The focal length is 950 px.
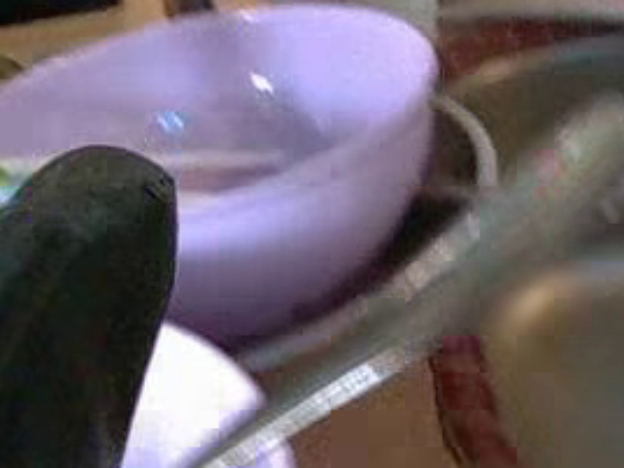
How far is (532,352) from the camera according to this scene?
443 mm

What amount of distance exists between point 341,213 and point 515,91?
226 mm

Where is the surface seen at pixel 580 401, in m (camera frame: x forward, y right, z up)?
(0.425, 0.123, -0.076)

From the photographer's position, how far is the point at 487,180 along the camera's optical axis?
26.2 cm

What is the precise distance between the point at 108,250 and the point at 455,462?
0.153m

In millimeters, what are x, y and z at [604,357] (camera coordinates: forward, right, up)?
(444, 140, -59)

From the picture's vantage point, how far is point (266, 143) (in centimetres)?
31.7

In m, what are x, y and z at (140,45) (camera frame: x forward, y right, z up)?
(0.324, -0.058, 0.065)

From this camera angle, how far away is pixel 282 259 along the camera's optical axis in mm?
229

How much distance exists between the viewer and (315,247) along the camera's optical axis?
23.1 centimetres

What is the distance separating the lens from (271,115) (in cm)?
32.1

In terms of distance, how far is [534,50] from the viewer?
0.436 m

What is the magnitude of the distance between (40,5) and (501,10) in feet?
0.710

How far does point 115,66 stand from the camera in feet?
1.051

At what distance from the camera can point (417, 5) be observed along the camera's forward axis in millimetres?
416
